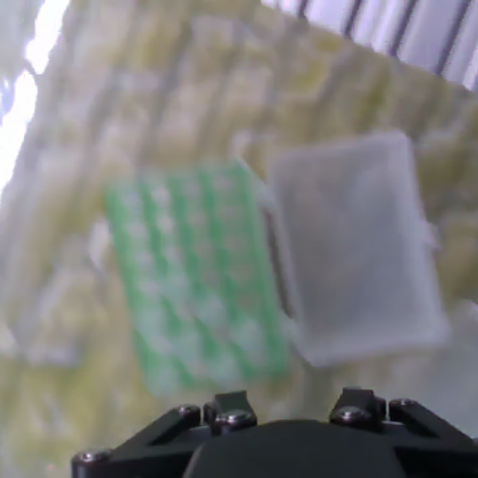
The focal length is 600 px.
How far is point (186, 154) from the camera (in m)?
0.477
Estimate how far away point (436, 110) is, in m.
0.475
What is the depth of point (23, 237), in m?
0.479
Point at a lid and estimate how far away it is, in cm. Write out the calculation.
Location: (355, 238)
Edge pixels: (339, 143), (374, 354)
Span in the image = sqrt((374 - 339)^2 + (354 - 143)^2) = 214 px
Physical span: about 17.0 cm
Depth = focal length * physical span / span in the image = 600 * 17.0 / 214 = 47.7 cm
